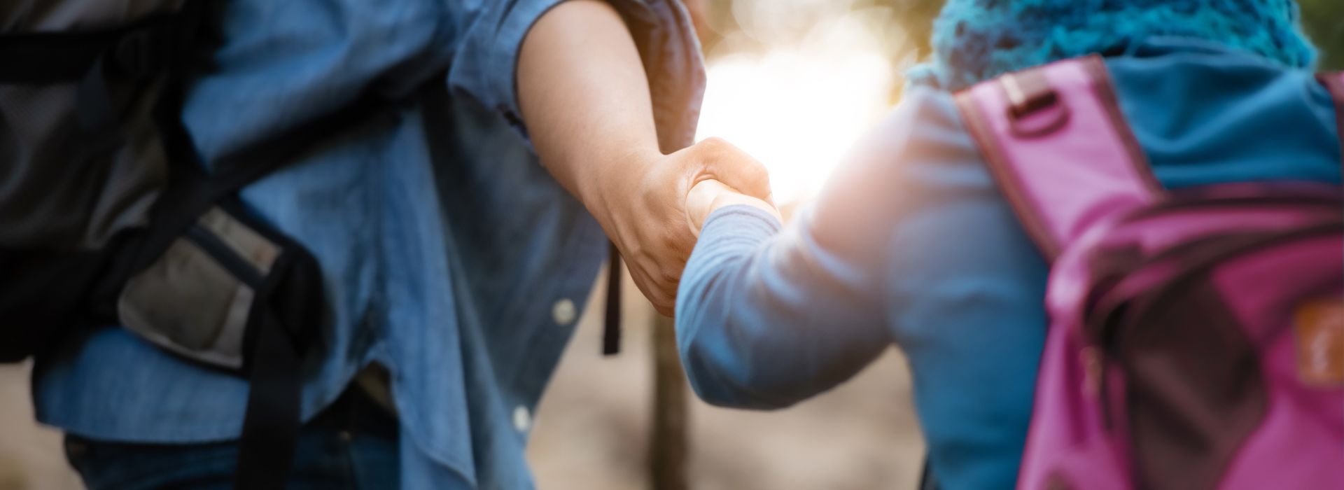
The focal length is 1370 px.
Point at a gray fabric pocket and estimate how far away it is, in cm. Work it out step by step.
Location: (201, 290)
Endpoints: (155, 344), (254, 231)
Size in the image = √((254 - 155)² + (344 - 231)²) = 150 px
Actual size ≈ 10.6 cm
Distance = focal length × actual size / size in the image = 1370 × 10.6 / 150 = 96.8 cm
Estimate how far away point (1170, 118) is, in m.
0.67
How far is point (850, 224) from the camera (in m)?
0.70
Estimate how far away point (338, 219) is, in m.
1.01
